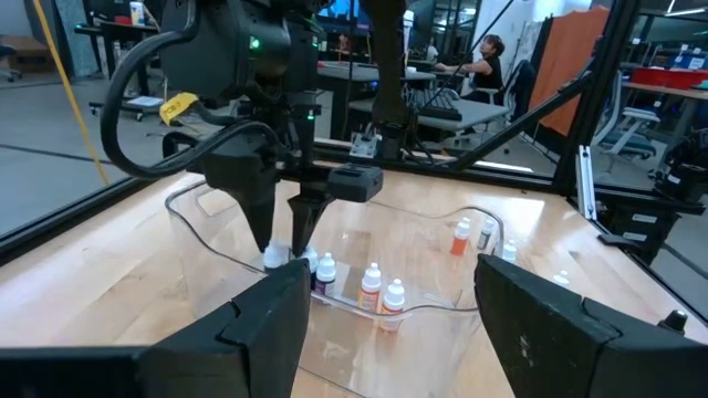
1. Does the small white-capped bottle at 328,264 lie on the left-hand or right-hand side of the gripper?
Left
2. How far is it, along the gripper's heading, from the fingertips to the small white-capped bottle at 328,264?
8.1 in
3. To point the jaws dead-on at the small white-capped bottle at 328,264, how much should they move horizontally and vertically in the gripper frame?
Left by 1.5 in, then down by 4.6 in
